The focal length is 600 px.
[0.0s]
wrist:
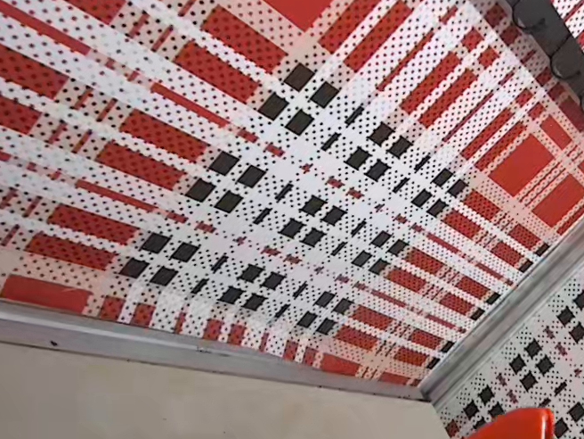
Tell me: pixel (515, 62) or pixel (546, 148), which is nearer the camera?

pixel (515, 62)

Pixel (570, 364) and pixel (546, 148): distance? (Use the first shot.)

12.1 inches

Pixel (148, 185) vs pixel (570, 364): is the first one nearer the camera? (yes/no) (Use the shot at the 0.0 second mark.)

yes

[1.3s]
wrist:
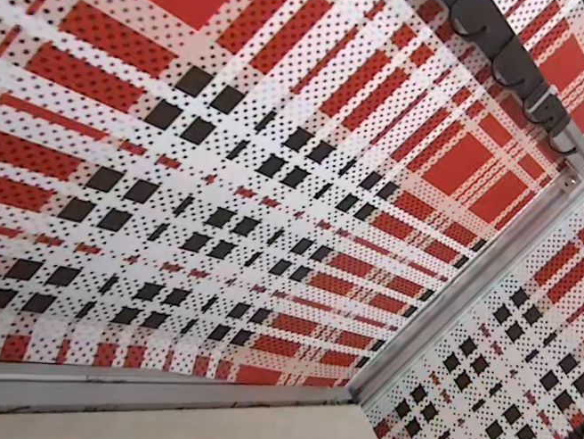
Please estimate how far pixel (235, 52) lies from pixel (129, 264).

8.7 inches

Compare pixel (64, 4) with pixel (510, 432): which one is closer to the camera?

pixel (64, 4)

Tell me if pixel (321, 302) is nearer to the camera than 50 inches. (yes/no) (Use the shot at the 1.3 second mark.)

yes

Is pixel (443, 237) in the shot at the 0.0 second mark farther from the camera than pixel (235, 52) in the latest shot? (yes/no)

yes

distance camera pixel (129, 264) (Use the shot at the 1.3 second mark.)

23.1 inches

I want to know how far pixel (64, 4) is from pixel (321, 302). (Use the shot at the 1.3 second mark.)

17.4 inches

